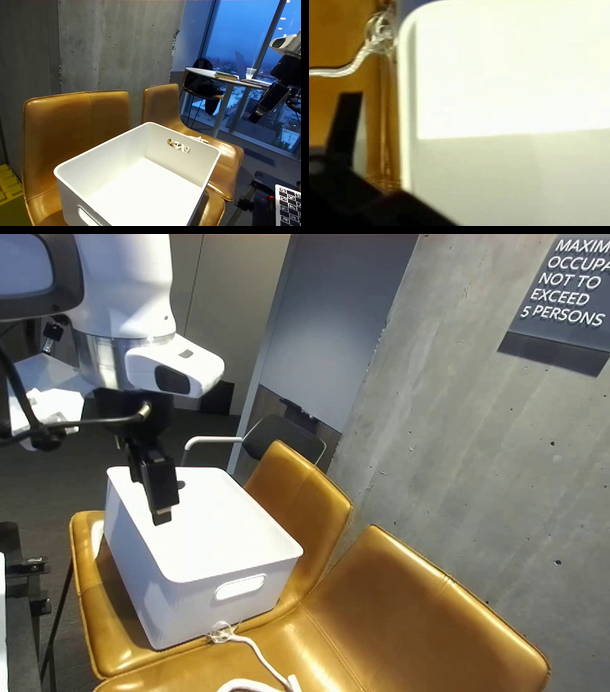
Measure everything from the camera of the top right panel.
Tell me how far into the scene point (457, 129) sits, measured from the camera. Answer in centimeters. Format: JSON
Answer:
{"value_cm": 59.2}
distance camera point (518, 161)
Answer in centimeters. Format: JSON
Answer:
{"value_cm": 60.1}
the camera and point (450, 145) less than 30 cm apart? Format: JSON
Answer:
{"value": false}
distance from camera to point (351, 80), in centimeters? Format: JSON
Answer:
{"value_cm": 52.8}
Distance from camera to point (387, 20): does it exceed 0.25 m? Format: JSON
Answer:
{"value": true}
